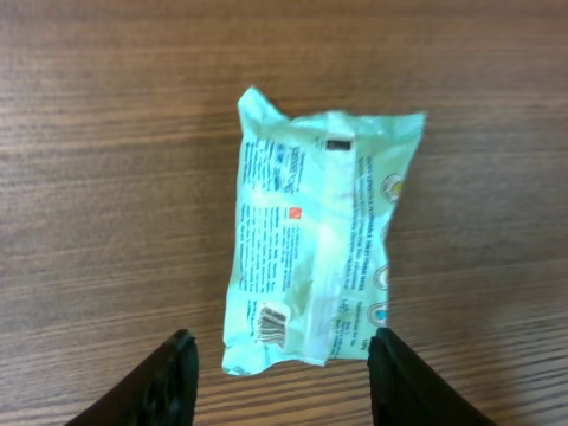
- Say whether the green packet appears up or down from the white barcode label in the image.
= up
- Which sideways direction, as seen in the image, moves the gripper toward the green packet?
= right
